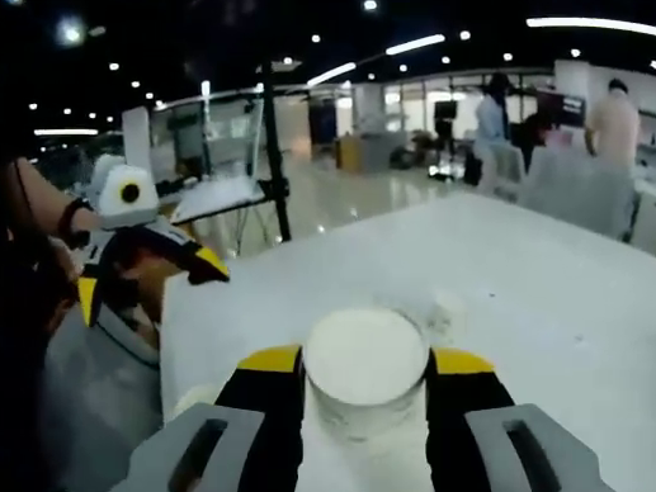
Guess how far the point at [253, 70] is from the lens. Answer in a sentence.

From the viewpoint of this photo, the point at [253, 70] is 4.77 meters away.

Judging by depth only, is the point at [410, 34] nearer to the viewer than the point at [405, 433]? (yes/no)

No

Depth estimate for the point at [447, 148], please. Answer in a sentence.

The camera is separated from the point at [447, 148] by 4.29 meters.

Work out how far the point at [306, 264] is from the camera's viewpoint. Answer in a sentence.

In camera coordinates, the point at [306, 264] has a depth of 0.64 meters.

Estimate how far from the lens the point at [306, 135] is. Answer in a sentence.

The point at [306, 135] sits 5.43 meters from the camera.

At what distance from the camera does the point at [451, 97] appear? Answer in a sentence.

The image puts the point at [451, 97] at a depth of 4.25 meters.

